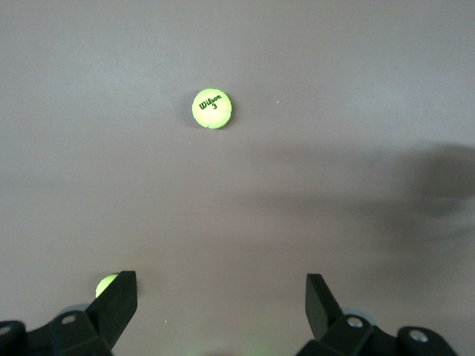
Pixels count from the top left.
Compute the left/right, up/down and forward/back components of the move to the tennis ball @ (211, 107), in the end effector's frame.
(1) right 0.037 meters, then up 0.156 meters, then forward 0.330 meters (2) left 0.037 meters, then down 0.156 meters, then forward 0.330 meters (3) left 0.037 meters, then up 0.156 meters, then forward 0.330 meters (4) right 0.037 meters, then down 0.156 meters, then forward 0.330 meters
3
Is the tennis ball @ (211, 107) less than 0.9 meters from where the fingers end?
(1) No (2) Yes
2
